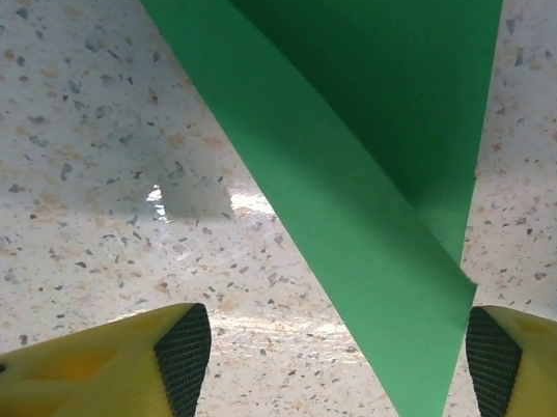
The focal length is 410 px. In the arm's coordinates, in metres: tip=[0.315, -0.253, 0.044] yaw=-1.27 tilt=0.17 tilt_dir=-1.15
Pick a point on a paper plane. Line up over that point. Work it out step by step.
Paper plane: pixel (352, 135)
Going straight down, the gripper lands at: (321, 249)
Gap right in the picture: about 0.009 m
Gap up in the picture: about 0.035 m
Picture right, in the arm's axes = (cos(yaw), sin(yaw)) = (cos(-1.27), sin(-1.27)) = (0.296, -0.955)
Picture up, in the arm's axes = (-sin(yaw), cos(yaw)) = (0.955, 0.296)
Move = gap right * picture right + gap up * picture up = 0.009 * (0.296, -0.955) + 0.035 * (0.955, 0.296) = (0.036, 0.002) m
Target = tip + move = (0.315, -0.253) + (0.036, 0.002) = (0.351, -0.251) m
Distance to move = sqrt(0.036^2 + 0.002^2) = 0.036 m
Lined up before moving (within 0.02 m)? 0.036 >= 0.02, so no
